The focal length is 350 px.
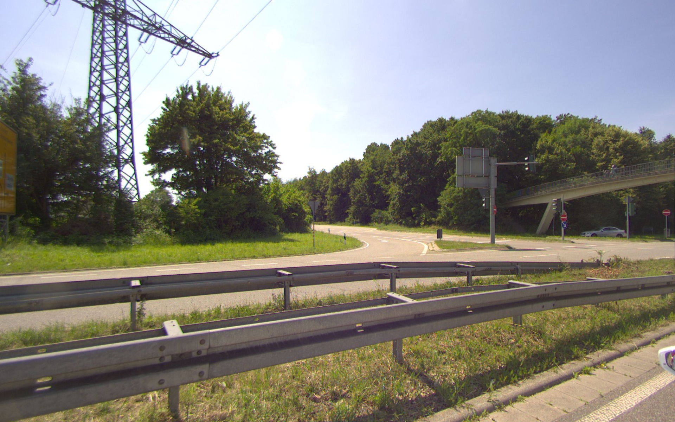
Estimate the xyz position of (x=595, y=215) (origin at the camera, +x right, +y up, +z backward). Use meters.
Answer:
(35.91, -0.31, -48.73)

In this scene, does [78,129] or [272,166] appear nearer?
[78,129]

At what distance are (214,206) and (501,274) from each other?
740 inches

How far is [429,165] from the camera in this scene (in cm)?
6470

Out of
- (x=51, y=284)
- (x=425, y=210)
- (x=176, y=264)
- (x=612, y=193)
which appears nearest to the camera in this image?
(x=51, y=284)

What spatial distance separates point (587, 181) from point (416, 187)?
30.0 m

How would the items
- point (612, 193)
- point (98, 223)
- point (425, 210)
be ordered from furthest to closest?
1. point (425, 210)
2. point (612, 193)
3. point (98, 223)

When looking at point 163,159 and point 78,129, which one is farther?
point 163,159

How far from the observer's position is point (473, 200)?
5361cm

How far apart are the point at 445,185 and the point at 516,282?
5056cm

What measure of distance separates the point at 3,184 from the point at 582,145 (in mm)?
65882

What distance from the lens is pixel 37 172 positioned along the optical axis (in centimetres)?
1957

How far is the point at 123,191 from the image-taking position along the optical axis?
73.2 feet

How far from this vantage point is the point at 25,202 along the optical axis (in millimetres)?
19437

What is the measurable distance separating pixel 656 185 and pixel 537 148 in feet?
62.3

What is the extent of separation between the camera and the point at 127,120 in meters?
27.0

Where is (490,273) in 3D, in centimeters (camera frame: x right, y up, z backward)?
(383, -146, -879)

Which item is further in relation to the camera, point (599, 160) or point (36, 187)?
point (599, 160)

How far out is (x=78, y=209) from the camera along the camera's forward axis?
2183 cm

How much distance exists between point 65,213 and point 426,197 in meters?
55.9

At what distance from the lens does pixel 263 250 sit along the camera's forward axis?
56.8 ft

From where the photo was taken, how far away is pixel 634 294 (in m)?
6.03

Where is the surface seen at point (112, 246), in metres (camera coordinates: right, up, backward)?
(-10.58, -1.48, -16.11)
